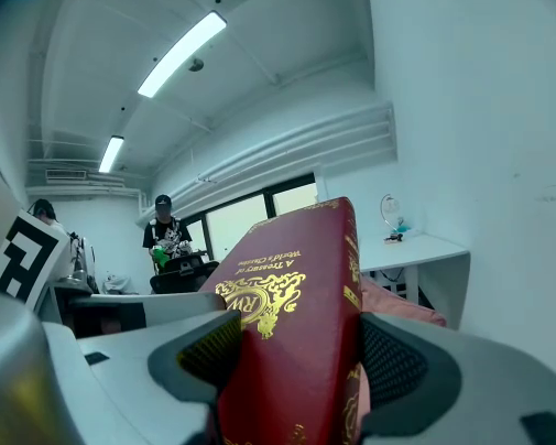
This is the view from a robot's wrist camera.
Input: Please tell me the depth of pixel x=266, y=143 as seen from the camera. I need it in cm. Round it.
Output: It's 177 cm away.
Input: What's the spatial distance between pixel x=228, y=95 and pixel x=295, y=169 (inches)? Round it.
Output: approx 66 in
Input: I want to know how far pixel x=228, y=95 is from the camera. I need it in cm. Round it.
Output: It's 229 cm away.
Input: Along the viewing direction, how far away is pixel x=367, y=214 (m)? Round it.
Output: Its depth is about 1.76 m.
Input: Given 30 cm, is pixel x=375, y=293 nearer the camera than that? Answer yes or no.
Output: no
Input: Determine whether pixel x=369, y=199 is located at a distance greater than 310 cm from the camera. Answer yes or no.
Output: no
